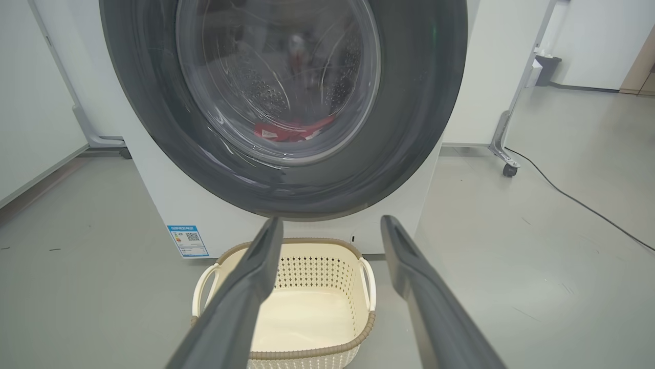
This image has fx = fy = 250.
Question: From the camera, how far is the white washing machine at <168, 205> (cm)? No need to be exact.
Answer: 46 cm

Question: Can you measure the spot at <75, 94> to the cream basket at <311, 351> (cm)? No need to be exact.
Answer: 114 cm

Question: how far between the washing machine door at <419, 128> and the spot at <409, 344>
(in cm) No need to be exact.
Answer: 39 cm

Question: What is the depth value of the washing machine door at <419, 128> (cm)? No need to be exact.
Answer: 34 cm

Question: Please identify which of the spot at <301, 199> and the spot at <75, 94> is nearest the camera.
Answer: the spot at <301, 199>

